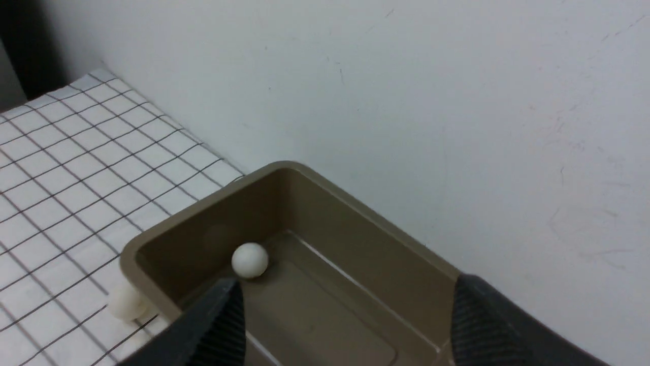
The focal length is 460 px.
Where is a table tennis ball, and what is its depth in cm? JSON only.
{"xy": [249, 261], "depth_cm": 50.6}
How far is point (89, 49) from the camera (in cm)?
84.1
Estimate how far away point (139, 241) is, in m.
0.444
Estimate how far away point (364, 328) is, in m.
0.497
